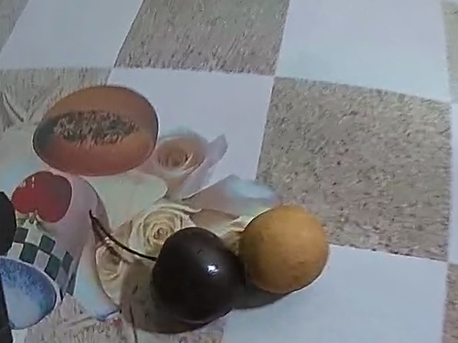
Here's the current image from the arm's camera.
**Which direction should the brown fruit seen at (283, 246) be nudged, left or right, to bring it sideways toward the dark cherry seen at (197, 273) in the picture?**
left

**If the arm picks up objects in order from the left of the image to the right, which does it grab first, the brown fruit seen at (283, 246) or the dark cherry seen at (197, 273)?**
the dark cherry

